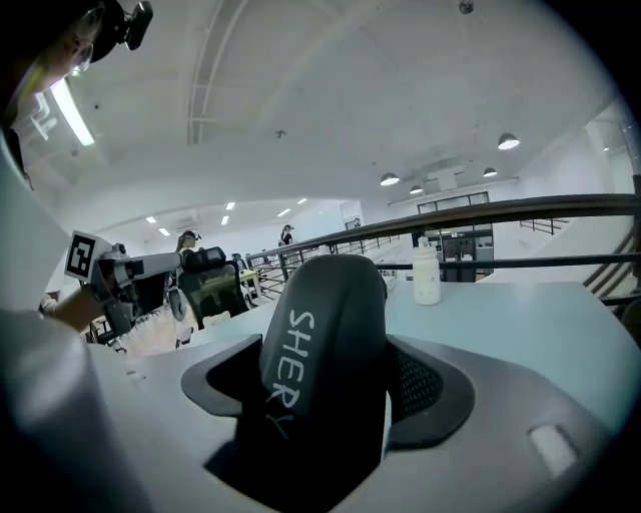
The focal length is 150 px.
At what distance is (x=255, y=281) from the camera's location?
7.448 feet

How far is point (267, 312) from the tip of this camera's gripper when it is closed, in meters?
0.564

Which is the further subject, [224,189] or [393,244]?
[393,244]

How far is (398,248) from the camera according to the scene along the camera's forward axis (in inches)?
275.69

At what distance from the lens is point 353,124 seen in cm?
281.8

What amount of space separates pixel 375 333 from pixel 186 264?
4.799ft

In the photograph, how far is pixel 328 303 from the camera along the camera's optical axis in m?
0.079

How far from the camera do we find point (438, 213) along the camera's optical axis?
49.9 centimetres

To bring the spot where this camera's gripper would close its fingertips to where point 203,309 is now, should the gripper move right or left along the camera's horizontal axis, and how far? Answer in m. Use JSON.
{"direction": "left", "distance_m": 0.941}

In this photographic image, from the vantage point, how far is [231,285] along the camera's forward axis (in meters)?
1.218

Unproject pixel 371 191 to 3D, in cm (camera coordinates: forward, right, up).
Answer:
(572.8, 210.6, 282.7)

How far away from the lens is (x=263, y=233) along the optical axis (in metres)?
7.662

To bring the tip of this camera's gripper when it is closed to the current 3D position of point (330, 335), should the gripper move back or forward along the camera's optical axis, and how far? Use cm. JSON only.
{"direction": "back", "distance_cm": 3.4}

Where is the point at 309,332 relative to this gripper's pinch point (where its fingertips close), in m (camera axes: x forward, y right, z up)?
(-0.031, 0.002, 0.015)

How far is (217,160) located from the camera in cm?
234.1

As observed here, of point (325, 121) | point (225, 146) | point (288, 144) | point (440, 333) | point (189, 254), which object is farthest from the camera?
point (288, 144)

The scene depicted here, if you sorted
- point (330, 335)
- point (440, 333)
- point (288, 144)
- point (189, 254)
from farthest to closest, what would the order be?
point (288, 144) → point (189, 254) → point (440, 333) → point (330, 335)

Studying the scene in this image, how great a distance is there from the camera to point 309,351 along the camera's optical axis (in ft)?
0.239

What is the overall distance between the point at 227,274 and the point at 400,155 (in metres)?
5.922

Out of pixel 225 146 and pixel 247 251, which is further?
pixel 247 251

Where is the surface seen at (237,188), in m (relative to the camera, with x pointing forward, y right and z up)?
(2.729, -1.679, 1.480)

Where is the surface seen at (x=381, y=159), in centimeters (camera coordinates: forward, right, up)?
(439.0, 208.5, 343.2)

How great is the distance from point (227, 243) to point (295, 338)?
792.7 cm

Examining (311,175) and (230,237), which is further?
(230,237)

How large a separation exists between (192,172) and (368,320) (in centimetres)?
355.8

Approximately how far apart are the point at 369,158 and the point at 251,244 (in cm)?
642.2

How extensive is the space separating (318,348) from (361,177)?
6058 mm
